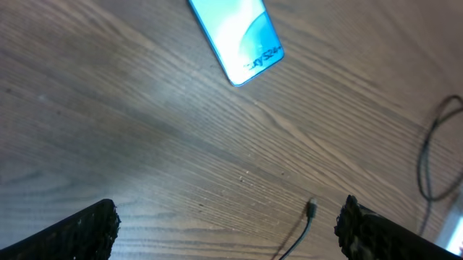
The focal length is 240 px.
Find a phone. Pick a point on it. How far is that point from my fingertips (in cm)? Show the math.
Where the fingertips would meet: at (229, 213), depth ≈ 9.5 cm
Phone: at (237, 40), depth ≈ 25.7 cm
Forward = object depth - fingertip depth = 25.7 - 9.5 = 16.2 cm
Right of the fingertips ≈ 0.7 cm
Down from the fingertips ≈ -13.3 cm
Straight-line distance = √(forward² + right² + down²) = √(16.2² + 0.7² + (-13.3)²) = 21.0 cm
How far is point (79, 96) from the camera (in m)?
0.22
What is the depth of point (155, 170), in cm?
26.0
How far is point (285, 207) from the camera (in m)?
0.34
